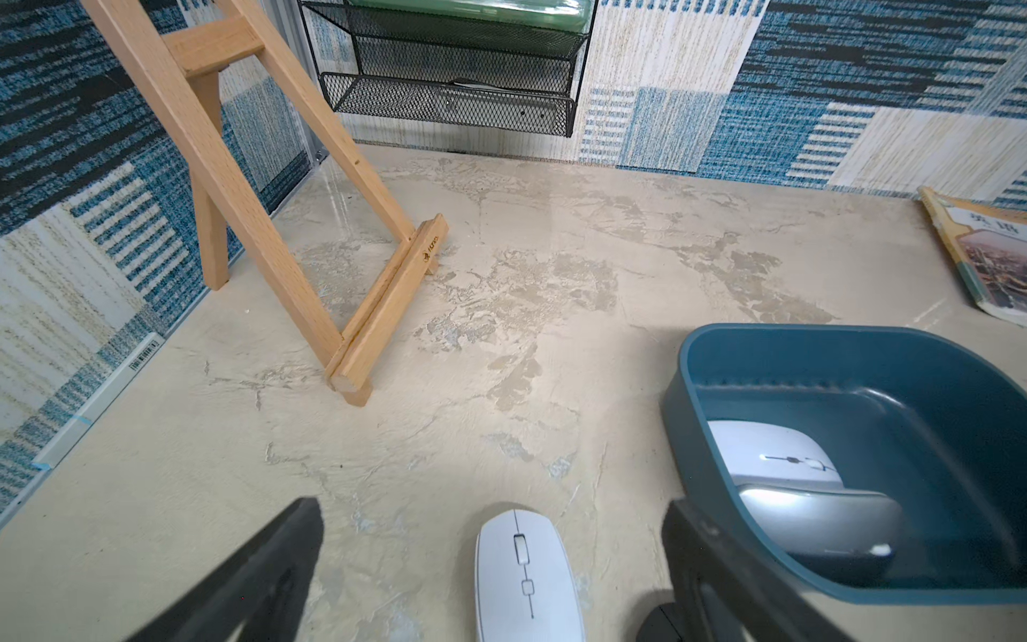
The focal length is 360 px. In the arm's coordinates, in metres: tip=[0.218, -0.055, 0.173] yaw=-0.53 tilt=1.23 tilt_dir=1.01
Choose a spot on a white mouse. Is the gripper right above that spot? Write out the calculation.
White mouse: pixel (526, 596)
Going straight down, the gripper lands at: (480, 595)
Gap right in the image: about 0.024 m
Gap up in the image: about 0.000 m
Image right, in the arm's axes = (cos(yaw), sin(yaw)) = (cos(-0.53), sin(-0.53)) = (0.863, -0.506)
Image up, in the arm's axes = (-sin(yaw), cos(yaw)) = (0.506, 0.863)
Move = gap right * image right + gap up * image up = 0.024 * (0.863, -0.506) + 0.000 * (0.506, 0.863) = (0.021, -0.012) m
Target = tip + move = (0.218, -0.055) + (0.021, -0.012) = (0.239, -0.067) m
Length of the move = sqrt(0.021^2 + (-0.012)^2) = 0.024 m
Lined up (within 0.02 m)? 0.024 >= 0.02, so no
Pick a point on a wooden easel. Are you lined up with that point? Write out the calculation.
Wooden easel: pixel (173, 65)
Going straight down, the gripper lands at: (480, 595)
Gap right in the image: about -0.170 m
Gap up in the image: about 0.188 m
Image right, in the arm's axes = (cos(yaw), sin(yaw)) = (cos(-0.53), sin(-0.53)) = (0.863, -0.506)
Image up, in the arm's axes = (-sin(yaw), cos(yaw)) = (0.506, 0.863)
Move = gap right * image right + gap up * image up = -0.170 * (0.863, -0.506) + 0.188 * (0.506, 0.863) = (-0.052, 0.248) m
Target = tip + move = (0.218, -0.055) + (-0.052, 0.248) = (0.166, 0.193) m
Length of the move = sqrt((-0.052)^2 + 0.248^2) = 0.253 m
Lined up (within 0.02 m)? 0.253 >= 0.02, so no
